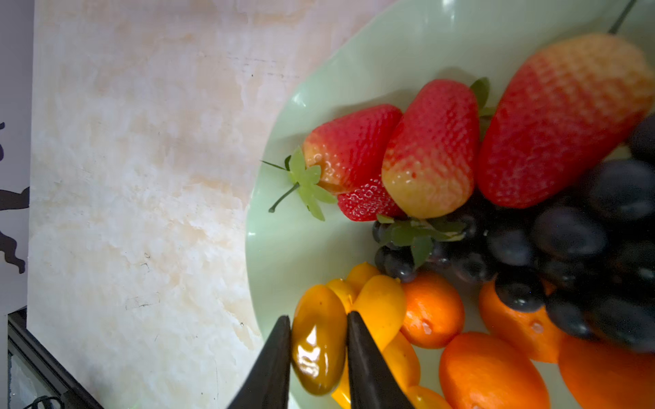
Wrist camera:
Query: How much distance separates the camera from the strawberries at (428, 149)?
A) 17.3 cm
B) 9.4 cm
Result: B
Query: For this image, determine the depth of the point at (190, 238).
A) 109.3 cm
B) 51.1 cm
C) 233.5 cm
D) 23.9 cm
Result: D
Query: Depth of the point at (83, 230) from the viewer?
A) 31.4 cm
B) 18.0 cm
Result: A
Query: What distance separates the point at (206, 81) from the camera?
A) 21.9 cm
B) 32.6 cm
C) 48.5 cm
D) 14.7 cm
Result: A
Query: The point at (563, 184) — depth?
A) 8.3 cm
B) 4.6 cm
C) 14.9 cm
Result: A
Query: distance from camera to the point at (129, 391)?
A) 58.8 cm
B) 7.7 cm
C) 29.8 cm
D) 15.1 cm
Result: C
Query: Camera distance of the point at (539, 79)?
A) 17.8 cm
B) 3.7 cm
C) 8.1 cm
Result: C
